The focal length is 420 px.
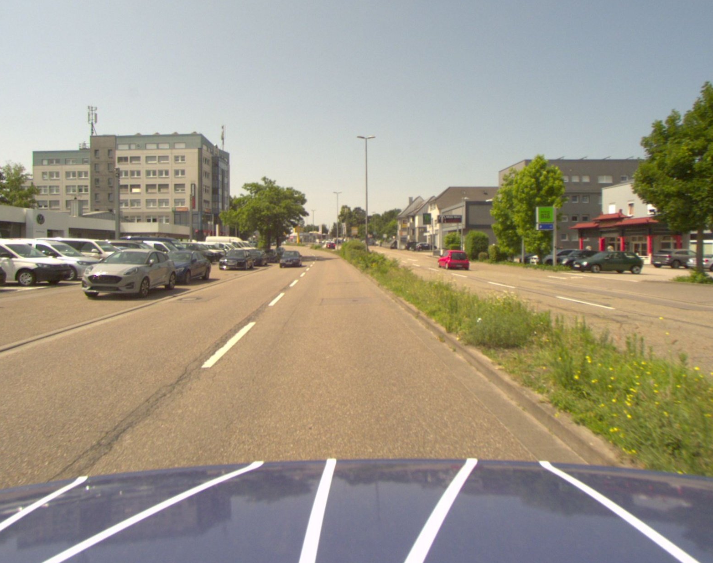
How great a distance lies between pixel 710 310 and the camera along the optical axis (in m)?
12.5

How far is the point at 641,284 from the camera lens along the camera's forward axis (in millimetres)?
19367

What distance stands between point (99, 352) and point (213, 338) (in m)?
1.90

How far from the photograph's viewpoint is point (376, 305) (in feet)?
38.8

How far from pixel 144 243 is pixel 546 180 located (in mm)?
26910

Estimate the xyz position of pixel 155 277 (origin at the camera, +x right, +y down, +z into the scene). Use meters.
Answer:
(-6.87, -0.12, 13.64)

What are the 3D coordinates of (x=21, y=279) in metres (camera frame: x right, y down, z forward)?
(-12.48, -0.06, 14.65)

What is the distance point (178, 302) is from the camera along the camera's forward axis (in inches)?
516

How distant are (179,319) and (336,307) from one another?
412 centimetres

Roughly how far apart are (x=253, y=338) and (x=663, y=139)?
60.4 feet

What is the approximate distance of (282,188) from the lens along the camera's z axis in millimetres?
51125

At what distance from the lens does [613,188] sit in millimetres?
51278

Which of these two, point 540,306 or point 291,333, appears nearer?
point 291,333

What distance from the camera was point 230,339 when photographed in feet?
25.6

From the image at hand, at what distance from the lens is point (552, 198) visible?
2841 cm

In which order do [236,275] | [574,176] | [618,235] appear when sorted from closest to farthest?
[236,275] < [618,235] < [574,176]

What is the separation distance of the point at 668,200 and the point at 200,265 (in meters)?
20.3

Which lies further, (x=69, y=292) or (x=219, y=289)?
(x=219, y=289)

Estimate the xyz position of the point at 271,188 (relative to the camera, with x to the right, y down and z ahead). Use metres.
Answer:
(-10.07, -10.85, 47.04)

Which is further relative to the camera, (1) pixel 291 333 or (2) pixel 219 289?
(2) pixel 219 289

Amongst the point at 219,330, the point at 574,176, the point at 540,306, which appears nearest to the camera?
the point at 219,330

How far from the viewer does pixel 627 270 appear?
85.9 feet

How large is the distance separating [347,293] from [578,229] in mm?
47653
